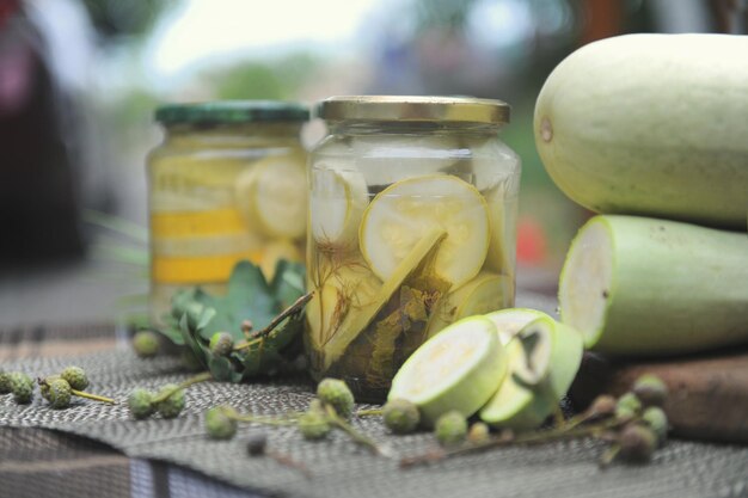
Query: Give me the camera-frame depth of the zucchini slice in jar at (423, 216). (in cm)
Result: 67.1cm
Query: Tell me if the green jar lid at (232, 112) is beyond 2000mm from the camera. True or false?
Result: false
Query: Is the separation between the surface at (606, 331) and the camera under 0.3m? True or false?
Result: false
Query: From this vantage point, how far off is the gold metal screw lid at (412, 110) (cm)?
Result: 66.3cm
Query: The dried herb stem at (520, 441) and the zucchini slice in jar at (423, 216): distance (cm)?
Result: 12.1cm
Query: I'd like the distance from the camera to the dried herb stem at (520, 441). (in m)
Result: 0.600m
